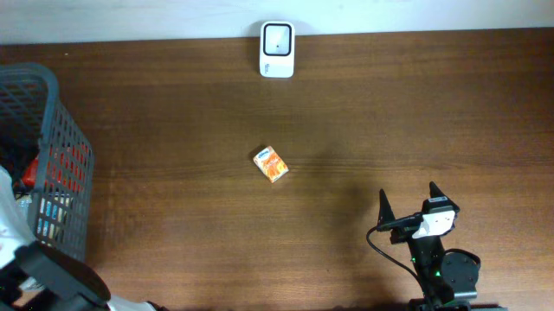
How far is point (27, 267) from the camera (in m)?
0.41
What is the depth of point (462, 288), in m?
0.58
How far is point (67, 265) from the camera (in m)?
0.45
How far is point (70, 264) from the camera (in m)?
0.45
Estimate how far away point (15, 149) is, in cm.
69.8
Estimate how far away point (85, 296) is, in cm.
44.7
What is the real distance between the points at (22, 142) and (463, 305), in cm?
82.8
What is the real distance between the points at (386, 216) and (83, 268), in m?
0.49
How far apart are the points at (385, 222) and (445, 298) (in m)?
0.15
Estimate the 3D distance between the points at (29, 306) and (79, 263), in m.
0.07
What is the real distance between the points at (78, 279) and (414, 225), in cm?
53.0
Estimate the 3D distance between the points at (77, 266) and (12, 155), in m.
0.35
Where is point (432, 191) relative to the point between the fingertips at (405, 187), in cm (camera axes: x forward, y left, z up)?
-0.2, -5.1, -0.8
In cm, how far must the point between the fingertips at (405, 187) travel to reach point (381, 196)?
5.3
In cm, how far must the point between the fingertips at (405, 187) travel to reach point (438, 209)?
7.5
